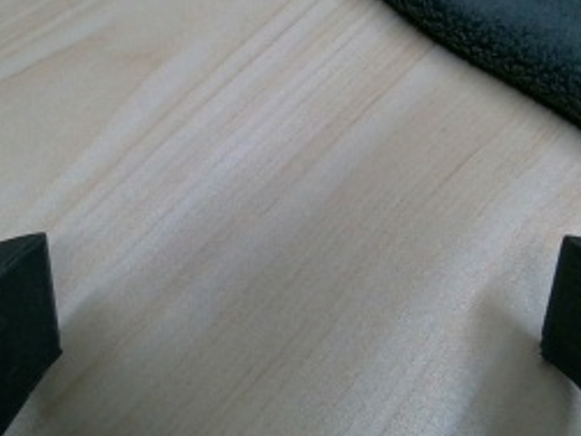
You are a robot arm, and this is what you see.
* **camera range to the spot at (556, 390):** 4in
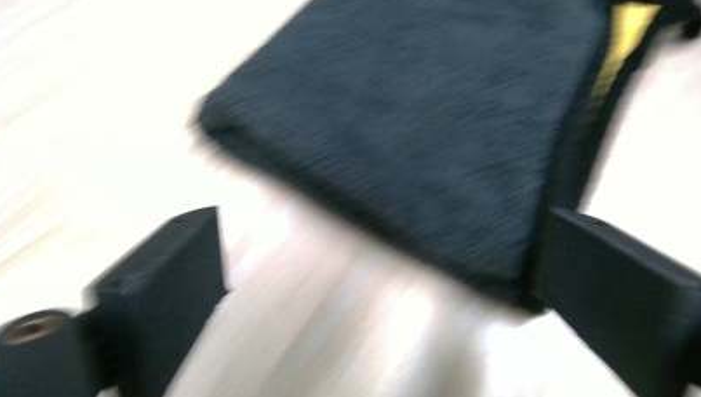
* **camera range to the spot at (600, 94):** 7in
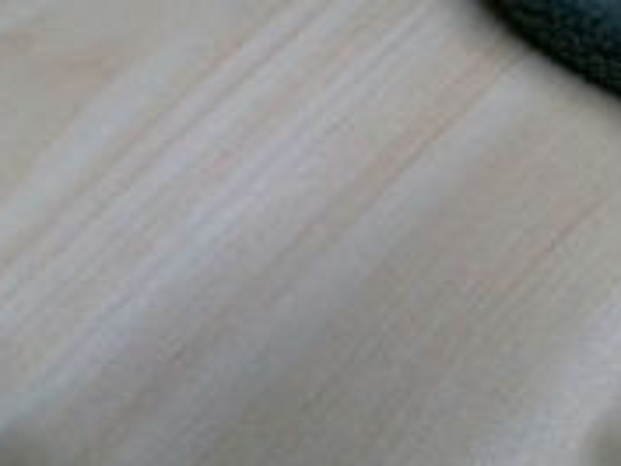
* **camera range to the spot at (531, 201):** 5in
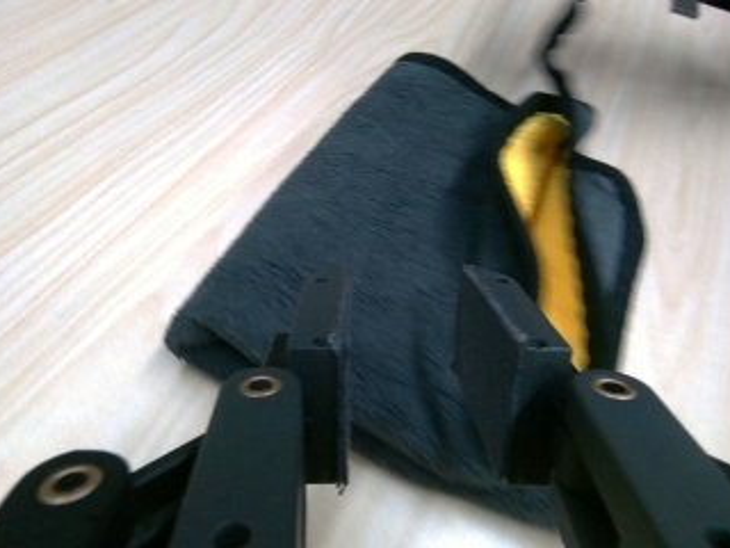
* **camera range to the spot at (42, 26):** 11in
